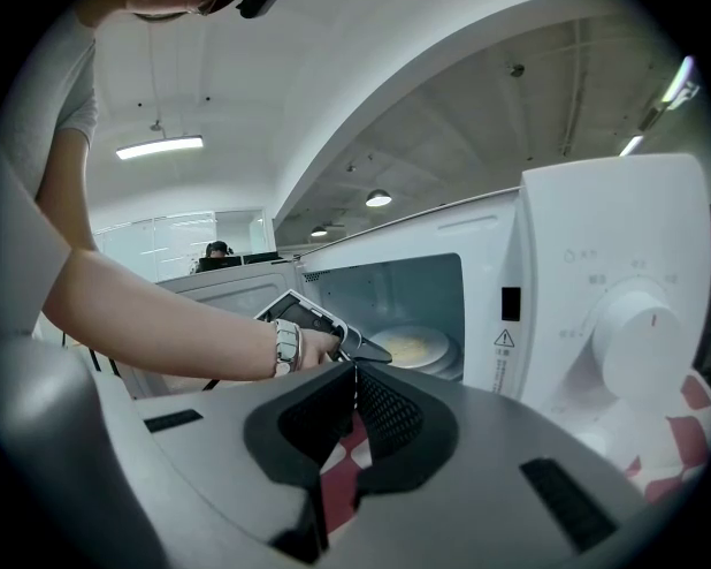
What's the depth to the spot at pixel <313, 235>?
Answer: 216.2 inches, roughly.
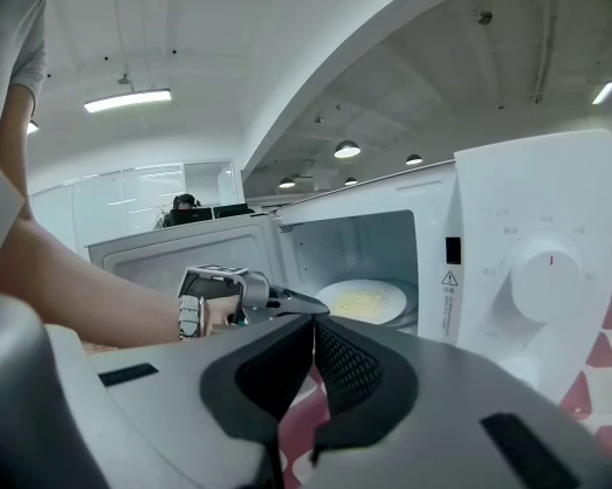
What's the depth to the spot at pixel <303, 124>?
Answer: 138.7 inches, roughly.
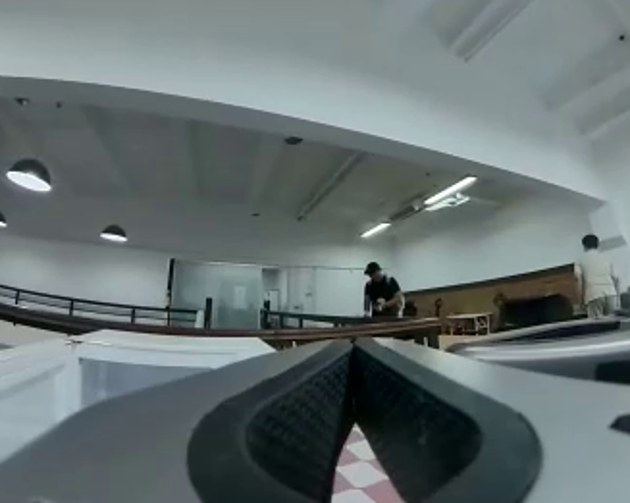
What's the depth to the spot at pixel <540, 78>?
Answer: 94.4 inches, roughly.
